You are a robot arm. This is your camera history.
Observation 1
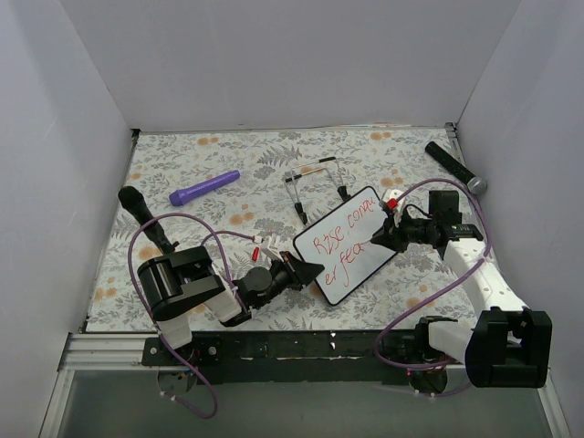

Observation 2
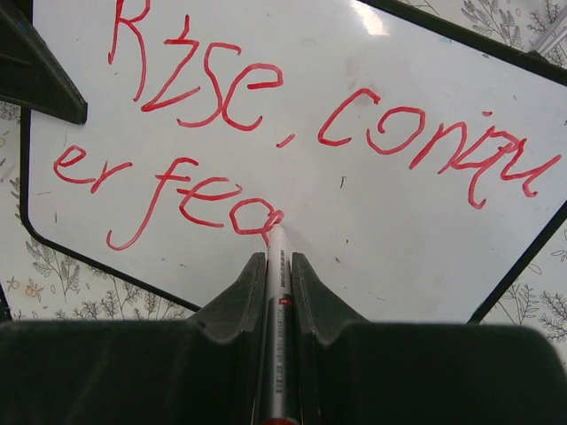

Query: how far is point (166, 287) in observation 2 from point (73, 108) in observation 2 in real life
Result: 4.7 inches
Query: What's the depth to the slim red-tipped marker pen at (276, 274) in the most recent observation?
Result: 4.9 inches
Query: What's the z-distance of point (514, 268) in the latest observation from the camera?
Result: 7.0 inches
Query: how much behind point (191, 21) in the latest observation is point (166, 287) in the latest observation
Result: 2.5 inches
